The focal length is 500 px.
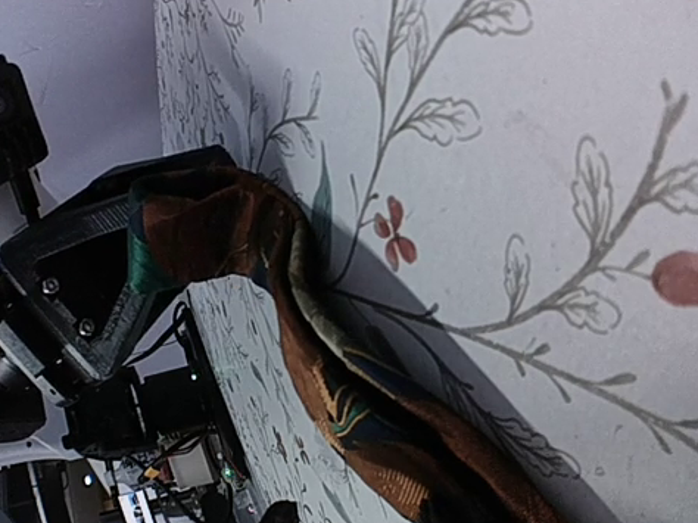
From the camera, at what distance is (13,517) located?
12.067 feet

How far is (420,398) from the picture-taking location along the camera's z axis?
0.287 ft

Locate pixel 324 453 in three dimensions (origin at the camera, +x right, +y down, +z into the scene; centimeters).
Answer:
(-0.9, 6.8, 17.1)

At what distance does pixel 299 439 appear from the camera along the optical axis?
0.660 feet

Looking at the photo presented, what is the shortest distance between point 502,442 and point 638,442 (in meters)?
0.03

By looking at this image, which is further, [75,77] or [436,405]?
[75,77]

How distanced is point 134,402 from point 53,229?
0.33 meters

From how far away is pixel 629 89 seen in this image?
0.141 ft

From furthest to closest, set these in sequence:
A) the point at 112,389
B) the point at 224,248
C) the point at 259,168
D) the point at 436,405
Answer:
the point at 112,389 > the point at 259,168 > the point at 224,248 > the point at 436,405

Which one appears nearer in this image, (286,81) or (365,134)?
(365,134)

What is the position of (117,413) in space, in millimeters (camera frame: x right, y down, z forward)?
(-213, 139, 414)

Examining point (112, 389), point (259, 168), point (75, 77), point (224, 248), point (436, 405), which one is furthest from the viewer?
point (75, 77)

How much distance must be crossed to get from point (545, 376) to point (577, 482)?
0.053 ft

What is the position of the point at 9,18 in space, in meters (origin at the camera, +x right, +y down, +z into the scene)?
(-0.341, -0.243, 0.384)

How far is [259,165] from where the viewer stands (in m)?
0.17

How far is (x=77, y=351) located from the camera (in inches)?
6.66

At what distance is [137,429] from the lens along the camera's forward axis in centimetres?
42.0

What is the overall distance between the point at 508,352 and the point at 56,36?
0.53 meters

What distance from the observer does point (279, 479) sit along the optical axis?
10.83 inches

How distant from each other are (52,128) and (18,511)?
16.926 ft

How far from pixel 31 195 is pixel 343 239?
163mm

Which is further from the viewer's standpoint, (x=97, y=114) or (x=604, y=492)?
(x=97, y=114)

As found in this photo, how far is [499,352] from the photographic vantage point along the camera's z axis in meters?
0.07
